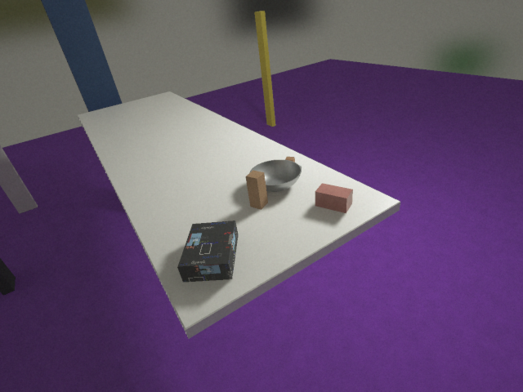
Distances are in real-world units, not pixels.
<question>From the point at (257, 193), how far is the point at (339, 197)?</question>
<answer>8.1 in</answer>
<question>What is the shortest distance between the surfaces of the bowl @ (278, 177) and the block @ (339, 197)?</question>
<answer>2.8 in</answer>
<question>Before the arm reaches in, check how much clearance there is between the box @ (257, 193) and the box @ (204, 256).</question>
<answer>4.3 in</answer>
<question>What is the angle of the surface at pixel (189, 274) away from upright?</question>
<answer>0 deg</answer>
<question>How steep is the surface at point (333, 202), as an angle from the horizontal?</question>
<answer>90 deg</answer>
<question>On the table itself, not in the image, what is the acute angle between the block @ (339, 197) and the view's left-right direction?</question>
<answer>32 deg</answer>
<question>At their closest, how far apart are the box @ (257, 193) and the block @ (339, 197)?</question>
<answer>5.0 in</answer>
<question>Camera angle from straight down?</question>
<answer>57 deg</answer>
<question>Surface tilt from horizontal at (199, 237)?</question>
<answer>0 deg</answer>
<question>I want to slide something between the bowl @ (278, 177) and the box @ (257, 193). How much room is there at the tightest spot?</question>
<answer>0.5 in</answer>
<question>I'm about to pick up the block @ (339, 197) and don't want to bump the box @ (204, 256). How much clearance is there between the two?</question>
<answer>8.5 in</answer>
